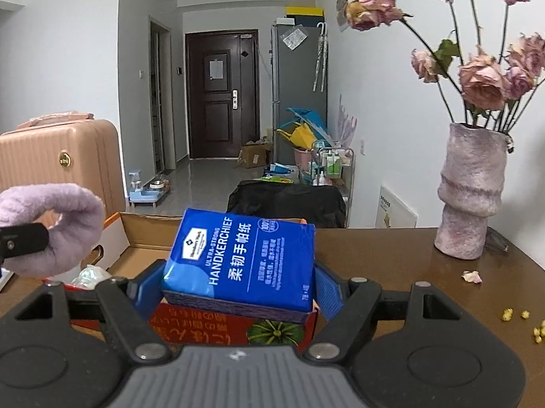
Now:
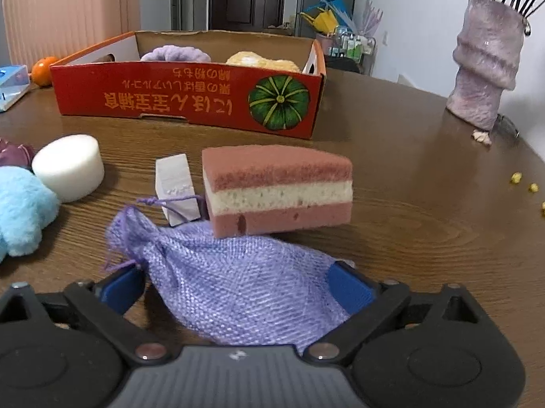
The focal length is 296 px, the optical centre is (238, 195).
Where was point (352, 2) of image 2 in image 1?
[325, 110]
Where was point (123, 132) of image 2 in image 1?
hidden
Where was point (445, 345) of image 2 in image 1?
on the gripper
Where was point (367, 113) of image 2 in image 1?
hidden
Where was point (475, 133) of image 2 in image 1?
[465, 275]
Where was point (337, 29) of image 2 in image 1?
[315, 144]
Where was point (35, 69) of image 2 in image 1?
hidden
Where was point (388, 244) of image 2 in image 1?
out of view
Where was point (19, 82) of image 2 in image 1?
hidden
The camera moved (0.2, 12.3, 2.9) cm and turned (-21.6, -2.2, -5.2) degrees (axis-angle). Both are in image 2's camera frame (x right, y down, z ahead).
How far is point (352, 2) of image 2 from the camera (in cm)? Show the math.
Same point in image 1: (325, 110)
Lens distortion: too large to triangulate
Depth by eye: about 224.5 cm
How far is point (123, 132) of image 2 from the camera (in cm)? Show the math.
Same point in image 1: hidden, so can't triangulate
Depth by eye: about 29.4 cm
